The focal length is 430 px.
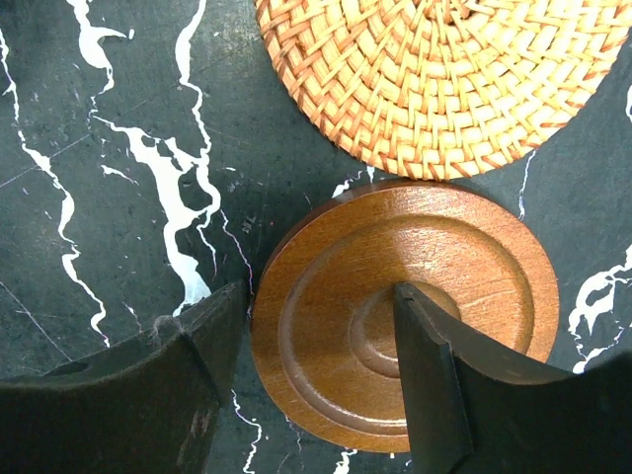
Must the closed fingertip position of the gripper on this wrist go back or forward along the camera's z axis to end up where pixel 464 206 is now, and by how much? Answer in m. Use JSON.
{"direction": "back", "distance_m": 0.020}

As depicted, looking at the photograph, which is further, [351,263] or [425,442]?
[351,263]

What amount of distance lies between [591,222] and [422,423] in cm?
9.9

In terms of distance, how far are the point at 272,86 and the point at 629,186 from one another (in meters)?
0.125

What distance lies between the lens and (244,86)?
5.08 inches

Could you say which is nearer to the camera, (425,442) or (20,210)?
(425,442)

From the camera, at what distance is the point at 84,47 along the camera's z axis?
12.5 centimetres

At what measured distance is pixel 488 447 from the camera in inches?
2.34

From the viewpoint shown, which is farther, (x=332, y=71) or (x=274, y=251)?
(x=274, y=251)

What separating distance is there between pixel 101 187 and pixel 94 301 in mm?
43

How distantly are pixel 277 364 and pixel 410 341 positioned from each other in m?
0.057

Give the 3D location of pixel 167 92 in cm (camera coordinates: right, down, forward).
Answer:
(-4.4, -4.3, 12.9)

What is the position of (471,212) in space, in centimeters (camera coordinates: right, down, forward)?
(4.8, -0.7, 13.0)

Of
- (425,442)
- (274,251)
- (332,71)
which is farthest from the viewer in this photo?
(274,251)

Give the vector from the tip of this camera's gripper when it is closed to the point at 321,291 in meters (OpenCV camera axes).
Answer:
(0.002, -0.001, -0.006)

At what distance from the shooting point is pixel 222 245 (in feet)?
0.483

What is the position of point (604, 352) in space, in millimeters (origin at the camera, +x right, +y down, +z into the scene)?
(118, 47, 167)

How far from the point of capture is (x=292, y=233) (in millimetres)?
138

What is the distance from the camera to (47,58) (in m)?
0.126

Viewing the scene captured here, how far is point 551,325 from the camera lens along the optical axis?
0.485 ft

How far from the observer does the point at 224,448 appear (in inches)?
7.13

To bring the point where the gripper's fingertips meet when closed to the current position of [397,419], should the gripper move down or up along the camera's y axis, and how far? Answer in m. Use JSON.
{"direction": "down", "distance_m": 0.052}

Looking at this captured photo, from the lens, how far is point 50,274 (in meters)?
0.150

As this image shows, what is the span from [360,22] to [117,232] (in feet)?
0.332

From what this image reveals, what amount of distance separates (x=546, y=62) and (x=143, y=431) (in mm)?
135

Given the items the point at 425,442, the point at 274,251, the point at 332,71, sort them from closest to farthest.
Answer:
the point at 425,442, the point at 332,71, the point at 274,251

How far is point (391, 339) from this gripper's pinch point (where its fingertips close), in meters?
0.033
